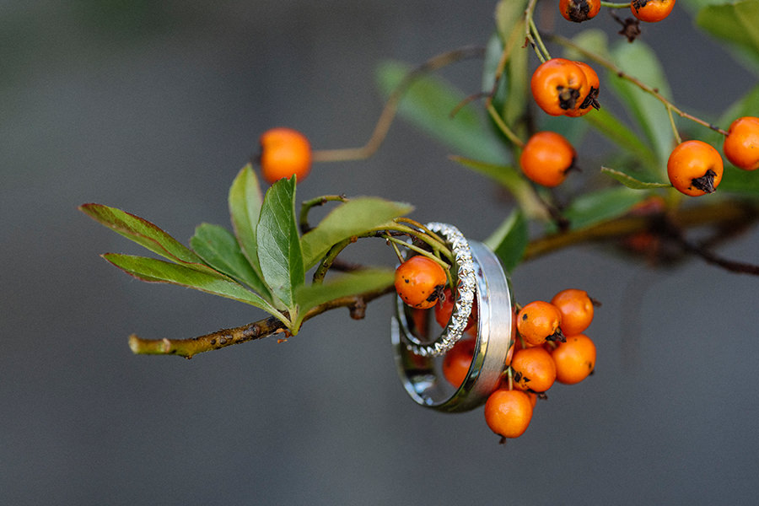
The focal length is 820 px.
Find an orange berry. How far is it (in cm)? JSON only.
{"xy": [558, 86], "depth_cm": 9.8}
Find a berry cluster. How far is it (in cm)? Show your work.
Location: (529, 350)
Edges: (395, 286), (583, 379)
Span in the image = sqrt((583 - 395)^2 + (379 - 286)^2) = 210 px
Real span ≈ 2.6 cm
Distance = focal length * real span / span in the image = 820 * 2.6 / 210 = 10.2 cm
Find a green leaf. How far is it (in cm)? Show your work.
Location: (187, 278)
Edges: (103, 255), (287, 322)
Span in the image = sqrt((287 - 103)^2 + (322 - 255)^2) = 196 px
Real span ≈ 2.3 cm
Distance = focal length * real span / span in the image = 820 * 2.3 / 196 = 9.6 cm
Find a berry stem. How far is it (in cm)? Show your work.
Location: (634, 82)
Edges: (553, 34), (725, 134)
Span in the image = sqrt((725 - 553)^2 + (134 - 34)^2) = 199 px
Real span ≈ 2.7 cm
Distance = focal length * real span / span in the image = 820 * 2.7 / 199 = 11.1 cm
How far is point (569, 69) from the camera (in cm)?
9.7
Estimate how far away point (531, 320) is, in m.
0.100
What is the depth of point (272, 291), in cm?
9.8
